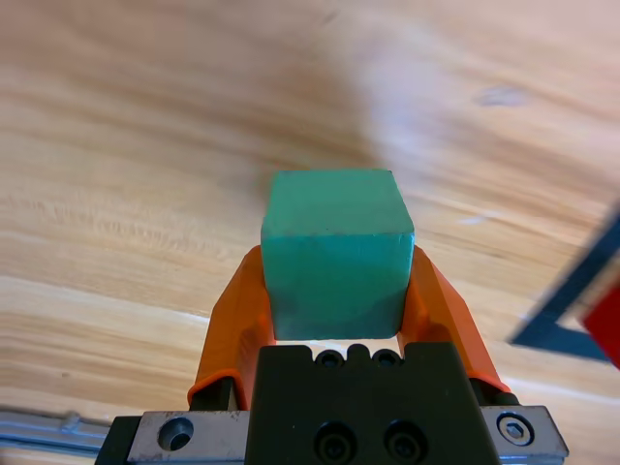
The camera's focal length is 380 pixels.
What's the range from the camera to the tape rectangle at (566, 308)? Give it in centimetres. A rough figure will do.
20
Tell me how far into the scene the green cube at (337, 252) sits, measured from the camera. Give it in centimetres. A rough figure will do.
10
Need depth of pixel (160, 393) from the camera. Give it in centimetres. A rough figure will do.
24
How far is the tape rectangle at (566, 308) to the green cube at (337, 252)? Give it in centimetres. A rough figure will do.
17
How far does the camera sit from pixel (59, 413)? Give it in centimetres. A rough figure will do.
25
